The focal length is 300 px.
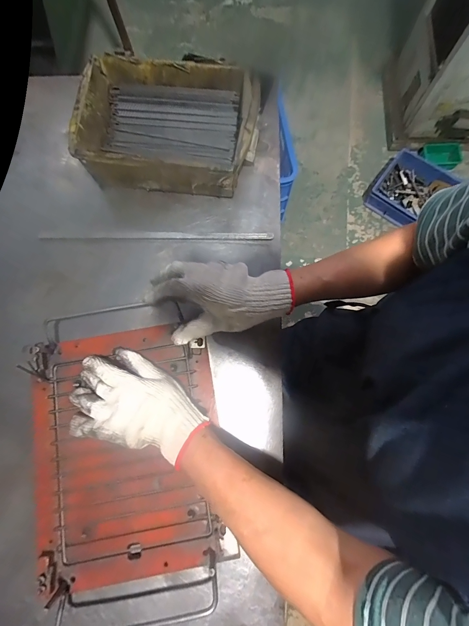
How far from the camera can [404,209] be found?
44.89 inches

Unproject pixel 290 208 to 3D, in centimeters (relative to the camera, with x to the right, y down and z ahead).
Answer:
(23.8, -44.2, 126.1)

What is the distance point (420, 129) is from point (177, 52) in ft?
3.747

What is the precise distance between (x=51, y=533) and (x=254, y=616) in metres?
0.271

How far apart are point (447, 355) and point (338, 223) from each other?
1092 mm

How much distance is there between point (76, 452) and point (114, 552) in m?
0.129

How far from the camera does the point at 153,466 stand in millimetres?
383

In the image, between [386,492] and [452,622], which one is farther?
[386,492]

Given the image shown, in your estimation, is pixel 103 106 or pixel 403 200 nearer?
pixel 103 106

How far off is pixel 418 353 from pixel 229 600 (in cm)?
37.7

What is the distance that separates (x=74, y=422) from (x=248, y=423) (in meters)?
0.227

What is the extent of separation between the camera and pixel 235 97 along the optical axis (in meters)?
0.469

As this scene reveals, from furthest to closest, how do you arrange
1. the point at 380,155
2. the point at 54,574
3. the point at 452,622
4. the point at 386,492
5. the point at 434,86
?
the point at 380,155 → the point at 434,86 → the point at 54,574 → the point at 386,492 → the point at 452,622

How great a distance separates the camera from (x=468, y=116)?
1087 mm

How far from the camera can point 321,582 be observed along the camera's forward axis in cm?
23.1

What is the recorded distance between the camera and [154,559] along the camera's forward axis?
0.364 meters

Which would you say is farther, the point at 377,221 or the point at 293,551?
the point at 377,221

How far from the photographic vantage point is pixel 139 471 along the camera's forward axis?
382mm

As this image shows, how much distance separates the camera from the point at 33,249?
1.510 feet

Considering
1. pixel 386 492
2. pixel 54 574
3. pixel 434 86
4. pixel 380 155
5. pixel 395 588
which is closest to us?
pixel 395 588

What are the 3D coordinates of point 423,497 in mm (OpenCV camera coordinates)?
(138, 134, 217)

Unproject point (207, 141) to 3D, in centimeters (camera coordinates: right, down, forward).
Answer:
(-4.3, -27.1, 47.0)

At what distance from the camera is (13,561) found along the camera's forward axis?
0.378 m
